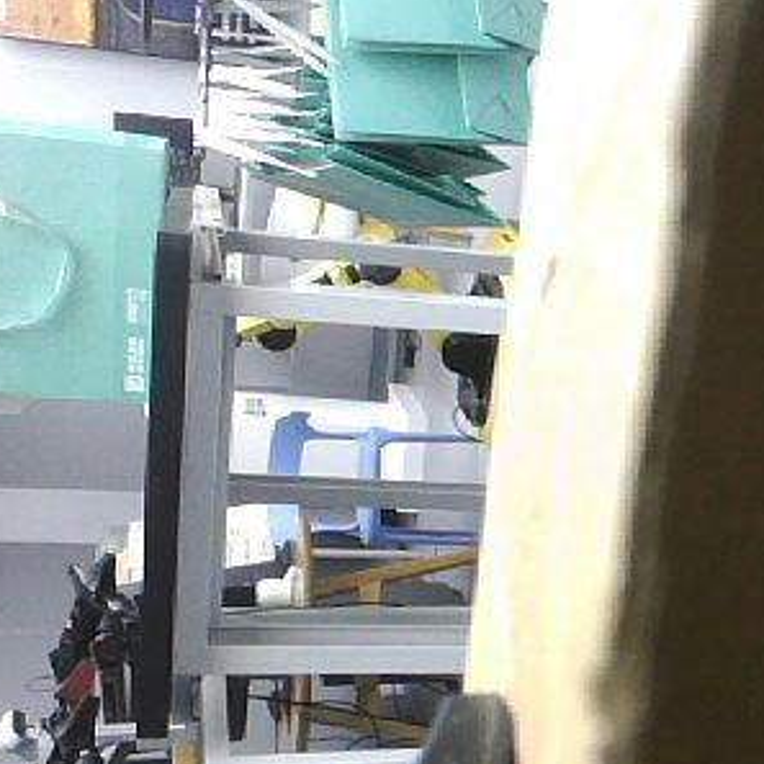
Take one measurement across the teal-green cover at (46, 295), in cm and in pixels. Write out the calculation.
Real span ~ 49.3 cm
Edge pixels: (38, 393), (61, 127)
Span in pixels = sqrt((61 - 38)**2 + (393 - 127)**2) = 267 px
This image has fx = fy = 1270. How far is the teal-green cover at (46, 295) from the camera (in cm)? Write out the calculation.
Depth = focal length * real span / span in pixels = 1270 * 49.3 / 267 = 234.5 cm
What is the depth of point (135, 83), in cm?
660.6
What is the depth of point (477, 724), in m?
0.108
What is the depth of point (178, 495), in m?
2.032
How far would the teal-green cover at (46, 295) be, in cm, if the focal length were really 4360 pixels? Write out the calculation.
Depth = focal length * real span / span in pixels = 4360 * 49.3 / 267 = 805.0 cm
